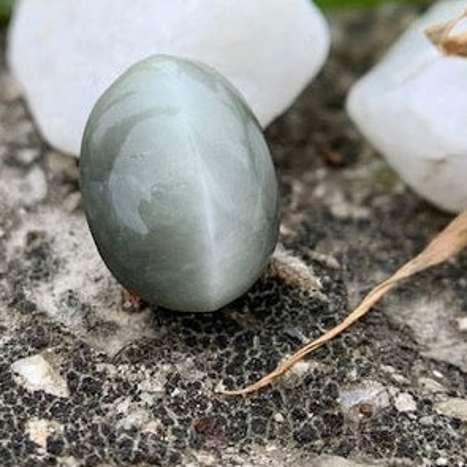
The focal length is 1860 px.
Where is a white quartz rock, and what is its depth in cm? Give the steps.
Location: (157, 16)
Edge pixels: (8, 32), (315, 10)
Size in the image = sqrt((315 - 8)^2 + (32 - 10)^2) = 308 px
True size: about 2.0 cm
Distance from the camera = focal length * true size / size in the image = 1860 * 2.0 / 308 = 12.1 cm
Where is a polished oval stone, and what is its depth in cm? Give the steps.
Location: (179, 186)
Edge pixels: (151, 59), (205, 309)
Size in the image = sqrt((205 - 151)^2 + (309 - 59)^2) = 256 px
True size: about 1.4 cm
Distance from the camera = focal length * true size / size in the image = 1860 * 1.4 / 256 = 10.2 cm
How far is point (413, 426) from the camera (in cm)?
10.2
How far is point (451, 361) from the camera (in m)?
0.107
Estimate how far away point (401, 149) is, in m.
0.117
